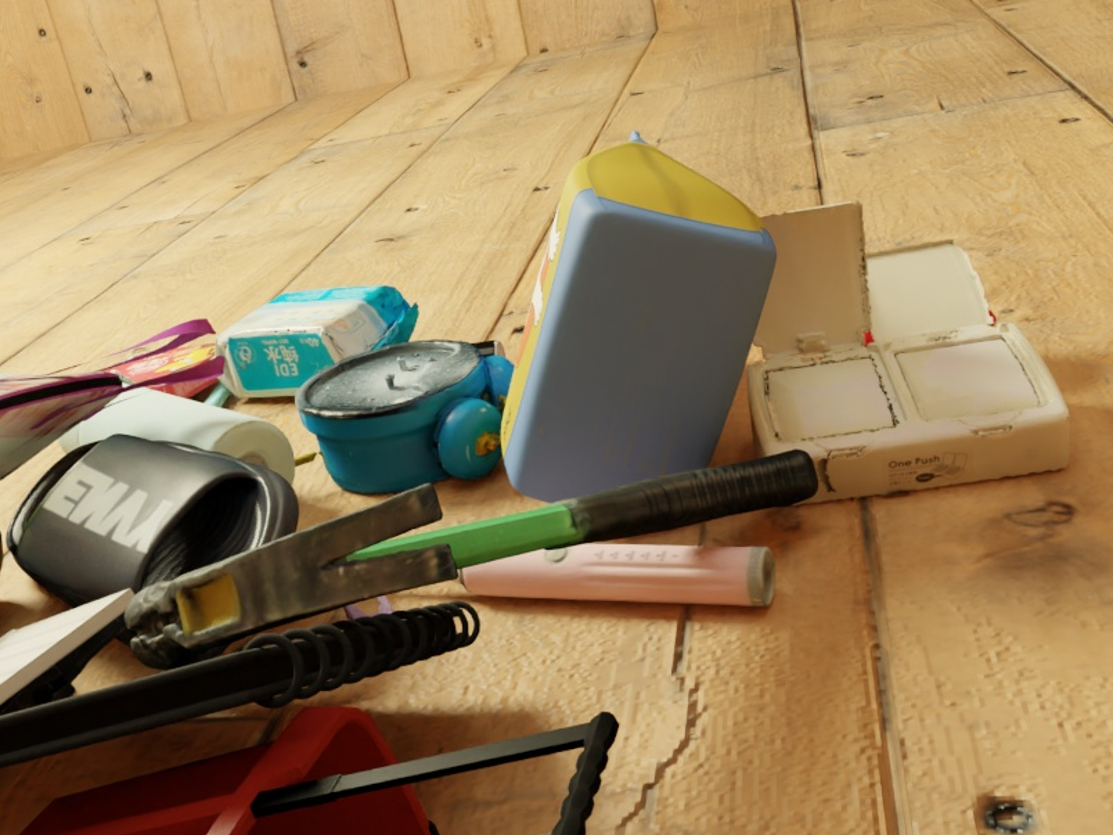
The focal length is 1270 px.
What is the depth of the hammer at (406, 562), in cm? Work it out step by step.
Edges: (126, 628), (804, 453)
True size across the line of sight: about 27.7 cm
Size in the image = sqrt((804 - 126)^2 + (628 - 453)^2) = 700 px
Depth = focal length * true size / size in the image = 1270 * 27.7 / 700 = 50.3 cm
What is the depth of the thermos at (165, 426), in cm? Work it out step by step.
Edges: (65, 434), (296, 465)
True size across the line of sight: about 14.8 cm
Size in the image = sqrt((296 - 65)^2 + (465 - 434)^2) = 233 px
Depth = focal length * true size / size in the image = 1270 * 14.8 / 233 = 80.7 cm
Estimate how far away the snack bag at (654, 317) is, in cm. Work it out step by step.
Edges: (635, 132), (527, 497)
True size across the line of sight: about 20.6 cm
Size in the image = sqrt((635 - 527)^2 + (497 - 132)^2) = 381 px
Depth = focal length * true size / size in the image = 1270 * 20.6 / 381 = 68.7 cm
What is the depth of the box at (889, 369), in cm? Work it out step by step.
Edges: (749, 407), (1068, 407)
True size across the line of sight: about 16.3 cm
Size in the image = 1068 - 749 = 319 px
Depth = focal length * true size / size in the image = 1270 * 16.3 / 319 = 64.9 cm
